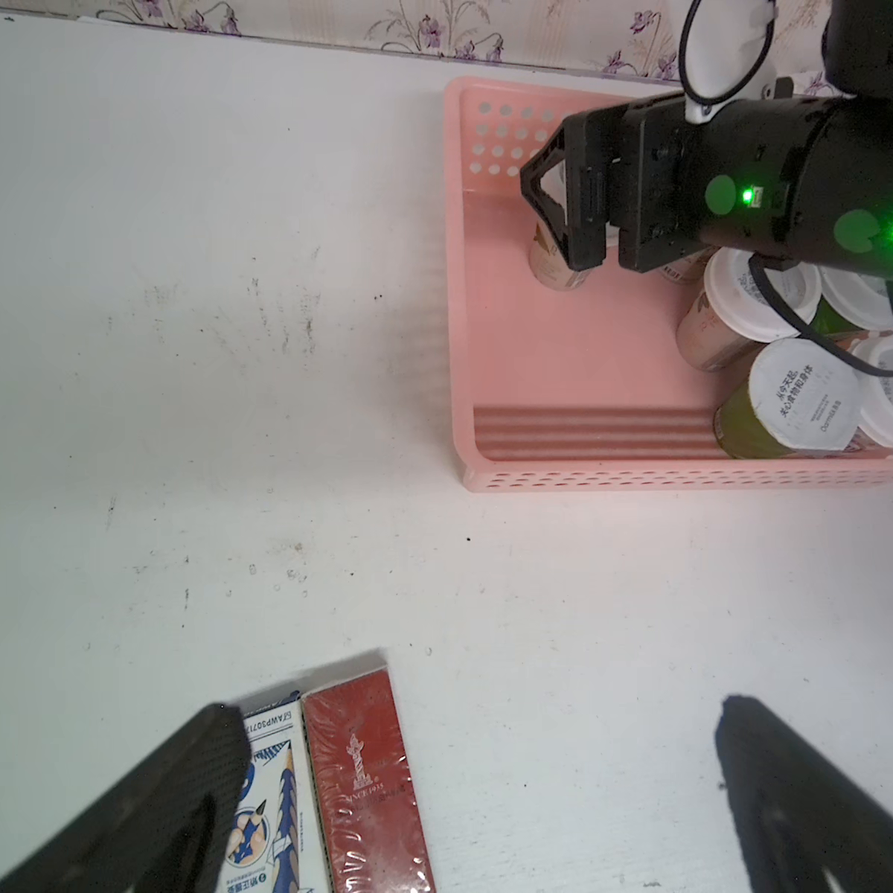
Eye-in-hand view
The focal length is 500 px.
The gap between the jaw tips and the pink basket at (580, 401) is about 285mm.
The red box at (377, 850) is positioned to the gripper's left.
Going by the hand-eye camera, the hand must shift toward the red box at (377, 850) down.
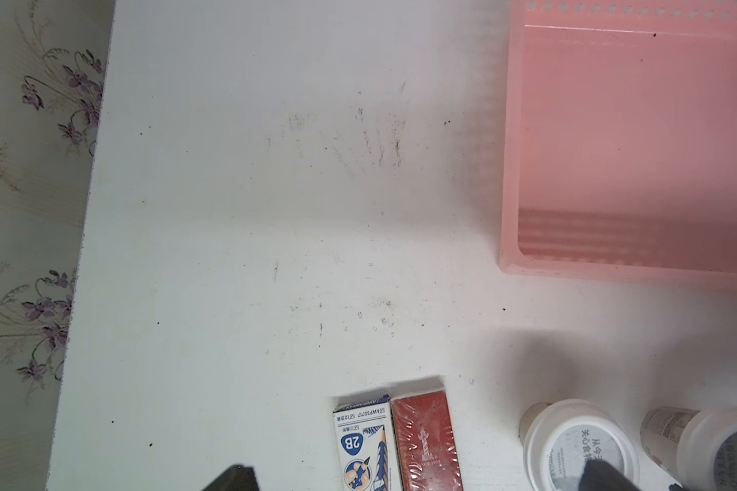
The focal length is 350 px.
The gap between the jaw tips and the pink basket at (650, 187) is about 334mm.
